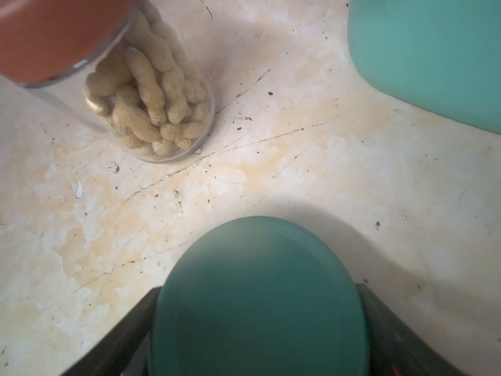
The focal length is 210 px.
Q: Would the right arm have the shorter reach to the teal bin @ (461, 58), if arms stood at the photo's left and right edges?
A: yes
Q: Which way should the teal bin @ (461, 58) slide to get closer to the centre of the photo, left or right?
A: left
